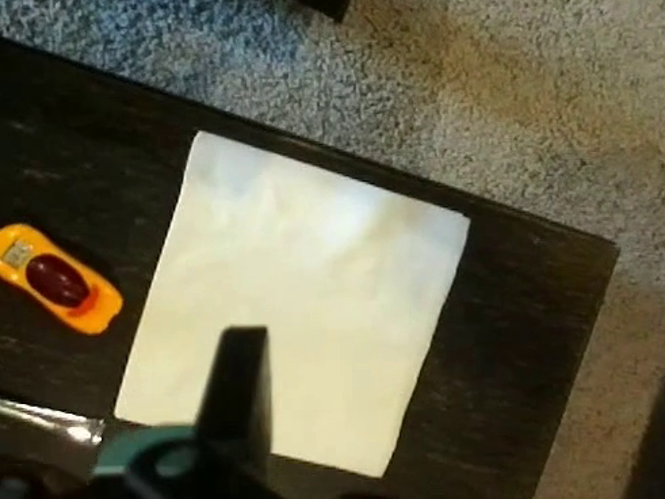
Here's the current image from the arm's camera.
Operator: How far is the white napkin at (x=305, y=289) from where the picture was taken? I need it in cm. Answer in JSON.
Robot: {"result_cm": 56}
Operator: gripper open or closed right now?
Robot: Can't tell for sure, since only one dark finger is clearly visible.
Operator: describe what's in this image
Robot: A wrist-camera view of a dark tabletop with a white cloth or napkin, an orange toy car-like object at the left and a shiny item at lower left, with carpet beyond the table edge.
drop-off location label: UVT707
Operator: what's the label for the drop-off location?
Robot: The drop-off location label is UVT707.
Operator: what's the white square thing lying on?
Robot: on the dark tabletop
